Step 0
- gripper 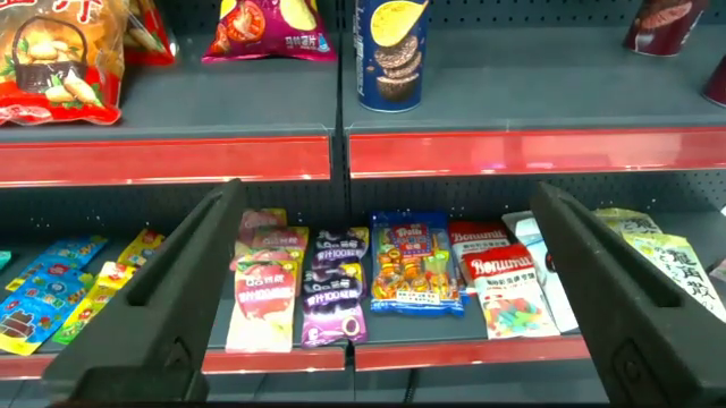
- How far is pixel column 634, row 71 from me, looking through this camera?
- ~42.8 centimetres
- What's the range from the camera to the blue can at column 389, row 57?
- ~32.8 centimetres
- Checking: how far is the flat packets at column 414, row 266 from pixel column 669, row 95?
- ~44.2 centimetres
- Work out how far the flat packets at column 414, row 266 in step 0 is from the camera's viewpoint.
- ~68.9 centimetres
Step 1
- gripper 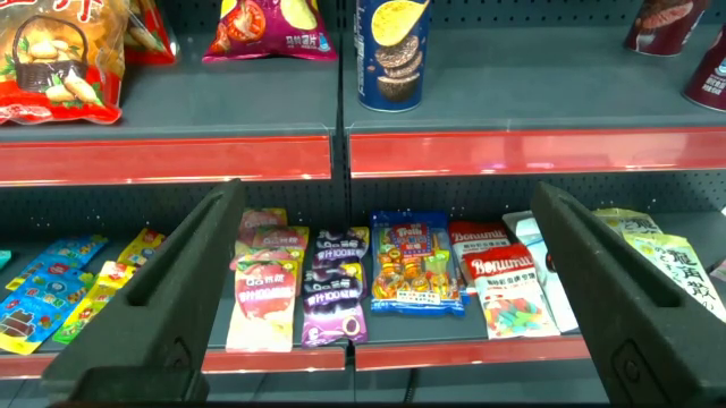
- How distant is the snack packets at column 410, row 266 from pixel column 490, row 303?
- ~15.4 centimetres
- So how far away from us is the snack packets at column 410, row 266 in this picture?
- ~68.8 centimetres
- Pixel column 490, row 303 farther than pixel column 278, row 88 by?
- ~24.5 centimetres
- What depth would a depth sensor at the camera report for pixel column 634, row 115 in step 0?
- ~34.1 centimetres
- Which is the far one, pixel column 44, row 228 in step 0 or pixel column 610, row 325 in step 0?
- pixel column 44, row 228 in step 0
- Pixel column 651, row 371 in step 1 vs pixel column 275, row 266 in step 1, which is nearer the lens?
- pixel column 651, row 371 in step 1
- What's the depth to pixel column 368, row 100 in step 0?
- ~36.4 centimetres
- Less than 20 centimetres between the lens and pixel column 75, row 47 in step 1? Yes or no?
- no
